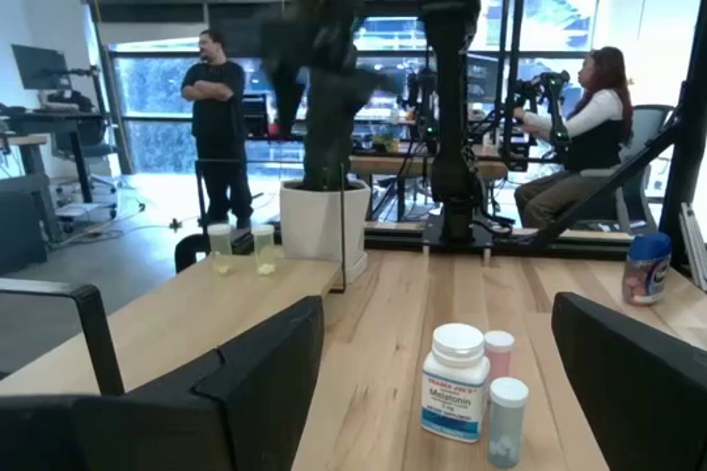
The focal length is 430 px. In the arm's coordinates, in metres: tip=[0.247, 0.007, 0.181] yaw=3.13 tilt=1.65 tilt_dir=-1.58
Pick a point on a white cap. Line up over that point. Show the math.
White cap: at (509, 391)
Spot straight below the gripper: below the image
Error right in the image ~ 0.070 m
Error up in the image ~ 0.156 m
Image right, in the arm's axes = (cos(yaw), sin(yaw)) = (cos(3.13), sin(3.13)) = (-1.000, 0.012)
Image up, in the arm's axes = (-sin(yaw), cos(yaw)) = (-0.012, -1.000)
Move = error right * image right + error up * image up = 0.070 * (-1.000, 0.012) + 0.156 * (-0.012, -1.000) = (-0.072, -0.155) m
Target = tip + move = (0.247, 0.007) + (-0.072, -0.155) = (0.175, -0.148) m
Length of the move = sqrt((-0.072)**2 + (-0.155)**2) = 0.171 m
Lined up before moving (within 0.02 m)? 0.171 >= 0.02, so no
